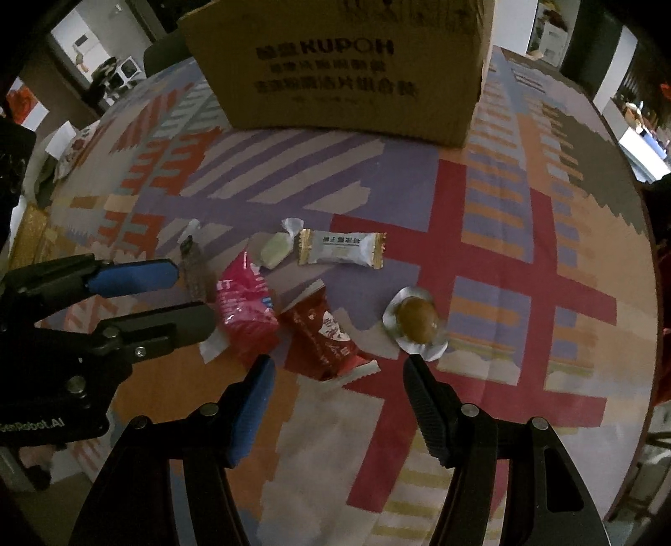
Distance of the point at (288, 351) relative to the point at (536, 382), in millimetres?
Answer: 171 millimetres
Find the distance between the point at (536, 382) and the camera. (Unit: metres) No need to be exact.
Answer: 0.13 metres
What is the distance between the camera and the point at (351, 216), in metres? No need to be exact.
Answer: 0.18 metres
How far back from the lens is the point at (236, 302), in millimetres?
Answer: 134 millimetres
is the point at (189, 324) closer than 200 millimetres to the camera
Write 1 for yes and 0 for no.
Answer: 1
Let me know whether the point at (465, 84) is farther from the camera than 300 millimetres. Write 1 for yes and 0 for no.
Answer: 0
